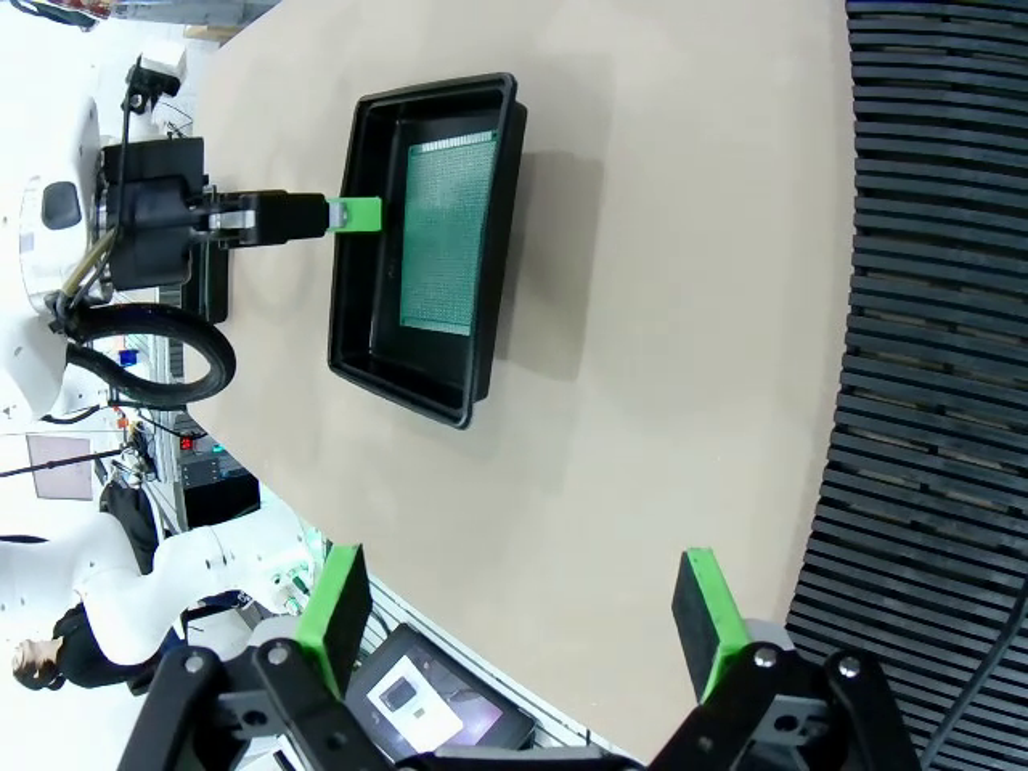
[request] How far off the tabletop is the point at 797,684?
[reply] 17.2cm
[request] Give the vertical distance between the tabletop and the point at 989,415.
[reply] 2.4cm
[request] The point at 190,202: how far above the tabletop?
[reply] 16.7cm
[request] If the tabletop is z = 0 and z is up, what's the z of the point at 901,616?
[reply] 2.4cm
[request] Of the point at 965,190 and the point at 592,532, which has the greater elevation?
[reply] the point at 965,190
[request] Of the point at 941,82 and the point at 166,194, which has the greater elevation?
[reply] the point at 166,194
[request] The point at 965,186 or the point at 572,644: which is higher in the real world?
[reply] the point at 965,186
